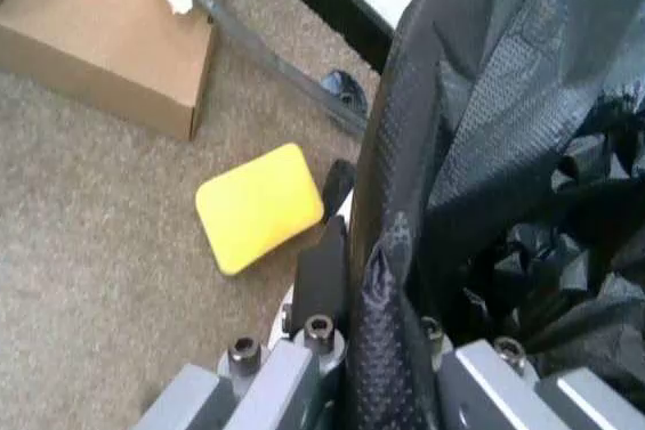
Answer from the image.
End to end, the yellow sponge spans about five inches.
The yellow sponge is at a depth of fourteen inches.
